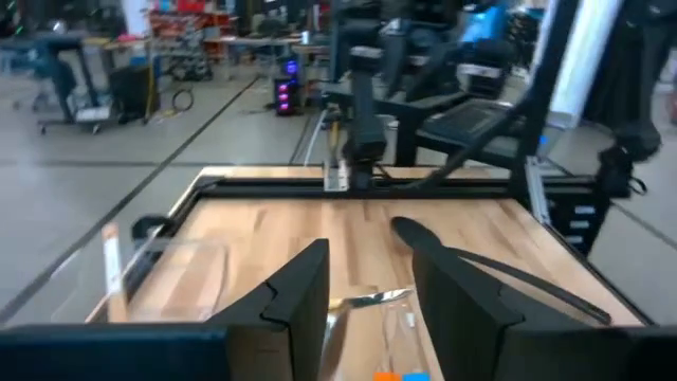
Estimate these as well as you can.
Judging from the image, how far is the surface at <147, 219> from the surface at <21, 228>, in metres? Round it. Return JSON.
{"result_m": 2.22}
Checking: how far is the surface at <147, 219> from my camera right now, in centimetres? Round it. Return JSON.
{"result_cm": 62}
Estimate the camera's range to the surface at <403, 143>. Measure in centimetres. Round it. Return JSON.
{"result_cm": 109}
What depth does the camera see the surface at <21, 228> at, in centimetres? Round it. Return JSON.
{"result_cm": 211}
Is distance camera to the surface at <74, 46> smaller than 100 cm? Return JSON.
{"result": false}
